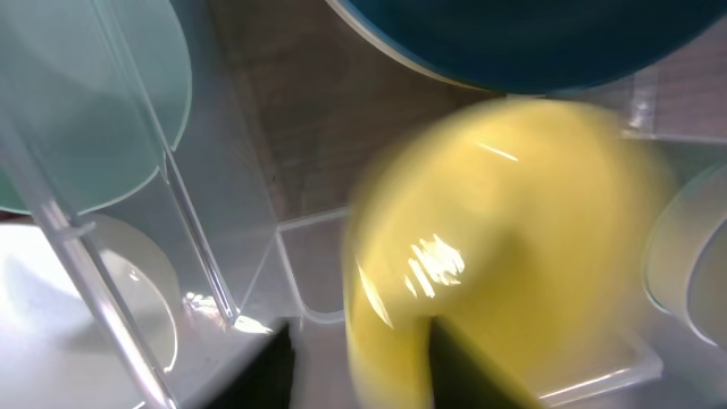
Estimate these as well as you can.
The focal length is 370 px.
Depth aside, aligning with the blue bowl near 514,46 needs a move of 7 cm right and 6 cm up.
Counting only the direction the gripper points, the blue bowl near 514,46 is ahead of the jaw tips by 11 cm.
